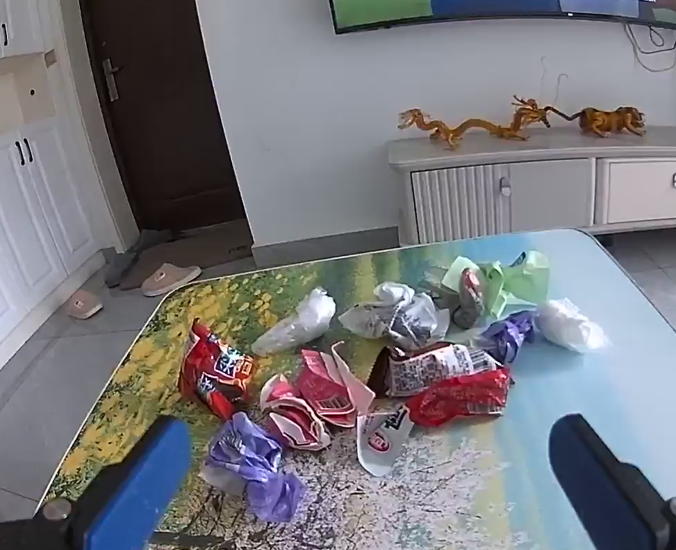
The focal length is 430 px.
which nearer pixel (536, 521) vs pixel (319, 90): pixel (536, 521)
camera-to-pixel (63, 328) distance: 1.7 metres
depth order pixel (298, 524) vs pixel (356, 364) - farther: pixel (356, 364)
distant one of pixel (381, 154), pixel (69, 160): pixel (69, 160)
pixel (69, 160)–pixel (356, 364) distance: 2.3 metres
